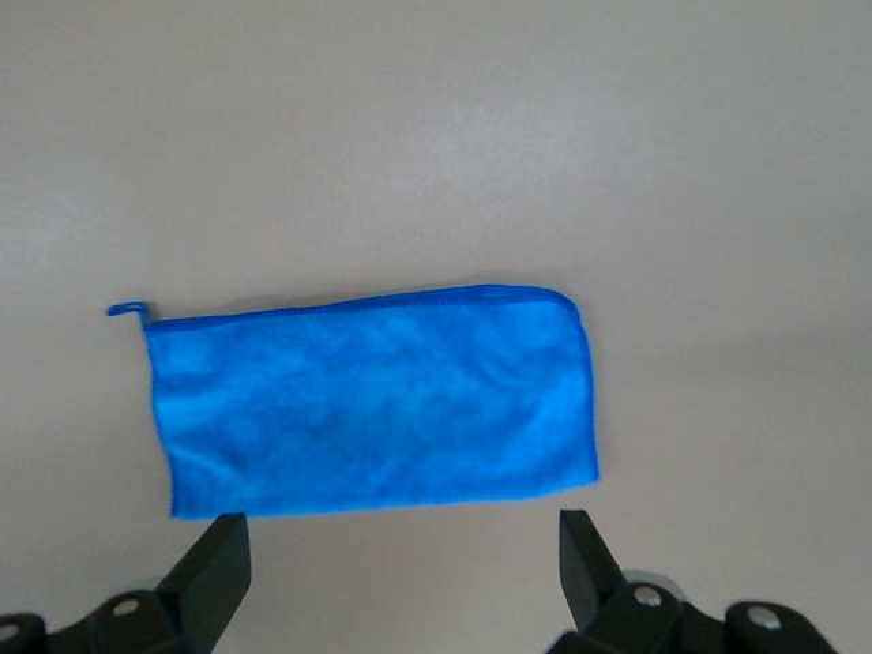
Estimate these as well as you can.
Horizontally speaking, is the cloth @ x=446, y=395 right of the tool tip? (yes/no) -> Yes
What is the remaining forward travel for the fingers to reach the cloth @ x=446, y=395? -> 7.5 inches
